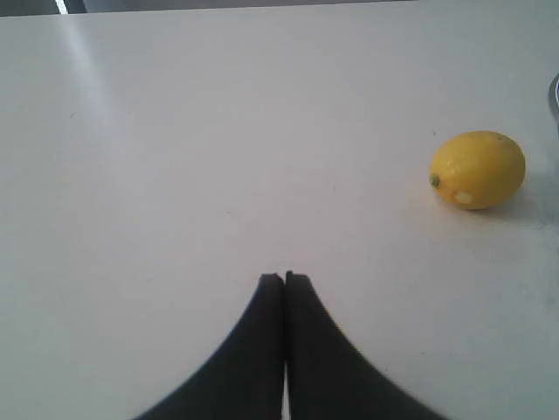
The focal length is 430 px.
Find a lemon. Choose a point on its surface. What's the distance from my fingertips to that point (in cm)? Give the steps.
Where the fingertips would meet: pixel (284, 305), depth ≈ 12.0 cm
Lemon: pixel (478, 169), depth ≈ 28.6 cm
Ahead = object depth − fingertip depth = 28.6 − 12.0 = 16.6 cm
Right of the fingertips ≈ 13.1 cm
Down from the fingertips ≈ -4.6 cm
Total distance = √(ahead² + right² + down²) = √(16.6² + 13.1² + (-4.6)²) = 21.6 cm
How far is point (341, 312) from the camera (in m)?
0.26
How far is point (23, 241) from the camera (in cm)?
31.2
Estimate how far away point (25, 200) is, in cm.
34.5
